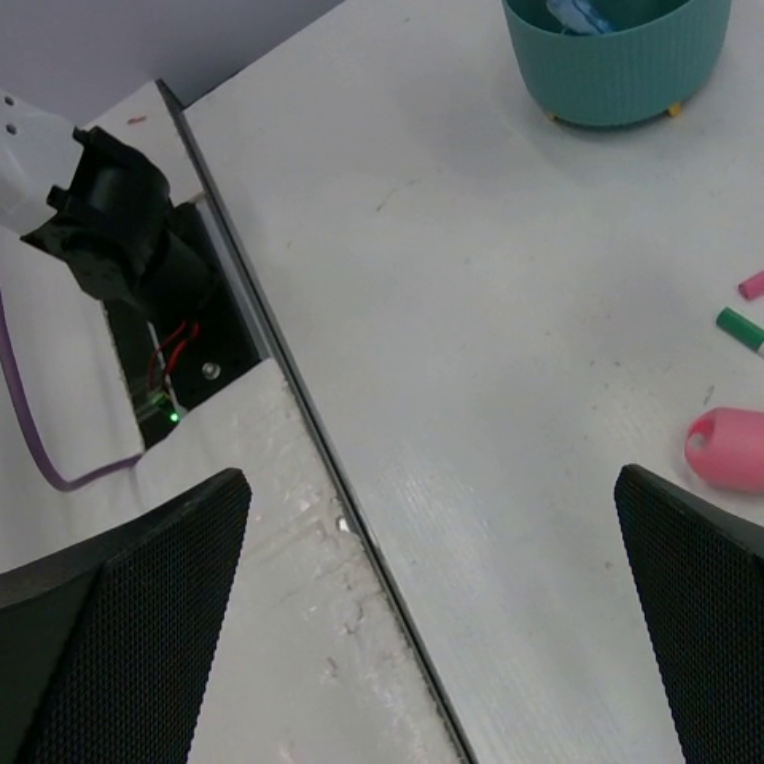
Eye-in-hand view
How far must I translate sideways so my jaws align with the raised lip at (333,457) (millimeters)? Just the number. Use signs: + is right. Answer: -70
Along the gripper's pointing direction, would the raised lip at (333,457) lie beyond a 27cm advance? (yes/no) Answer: No
